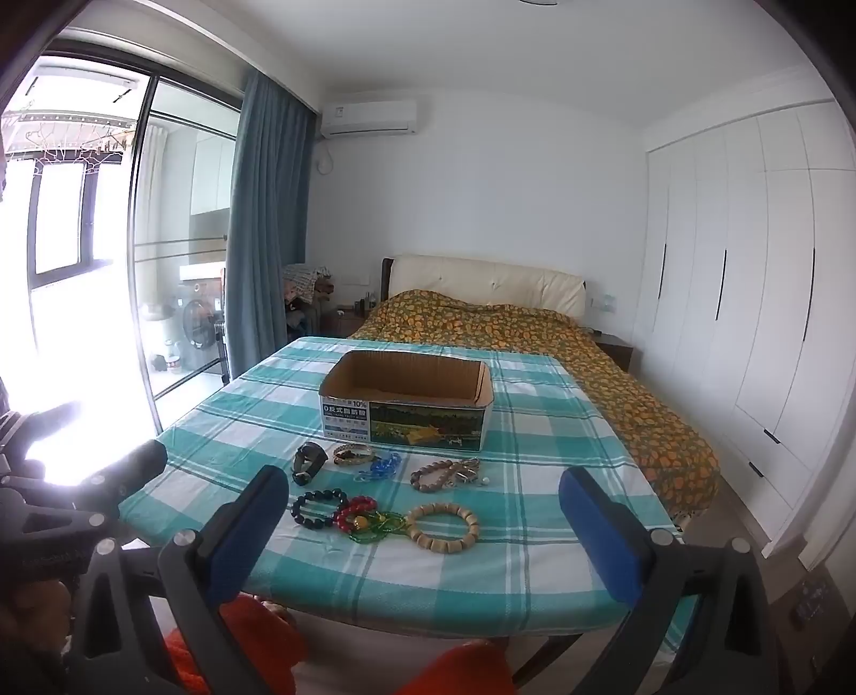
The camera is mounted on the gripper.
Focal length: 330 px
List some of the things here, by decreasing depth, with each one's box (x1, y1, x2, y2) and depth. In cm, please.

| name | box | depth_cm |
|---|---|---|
| bed | [353, 255, 719, 521] | 244.6 |
| white air conditioner | [320, 99, 417, 138] | 209.4 |
| blue curtain | [225, 71, 315, 377] | 166.6 |
| cardboard box | [319, 350, 494, 451] | 68.9 |
| brown bead bracelet | [410, 458, 489, 493] | 46.6 |
| blue bead bracelet | [355, 452, 401, 482] | 46.5 |
| black wristwatch | [292, 441, 327, 486] | 43.9 |
| black bead bracelet | [291, 488, 349, 530] | 39.9 |
| red bead bracelet | [333, 496, 377, 534] | 37.9 |
| brown bead bracelet | [405, 503, 480, 554] | 33.7 |
| bed | [120, 259, 674, 677] | 29.8 |

